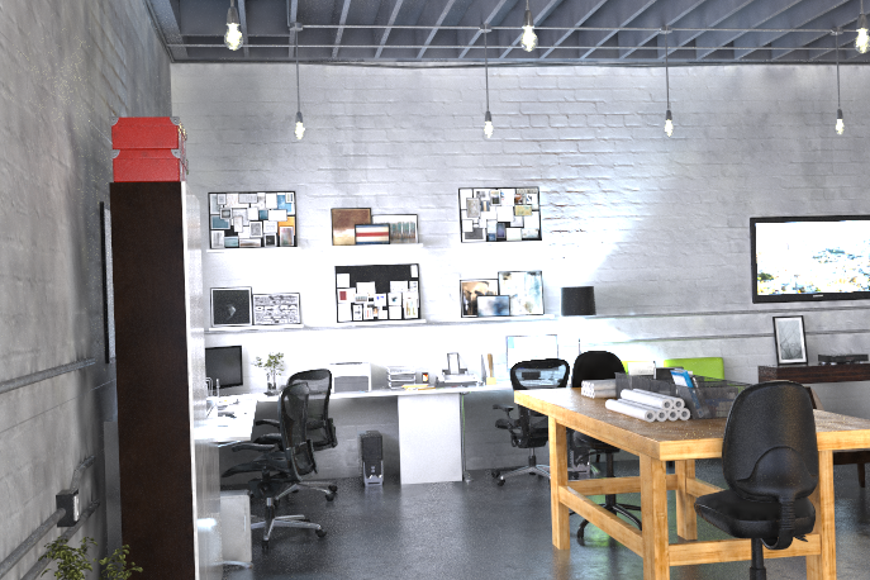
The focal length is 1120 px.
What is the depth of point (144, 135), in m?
4.490
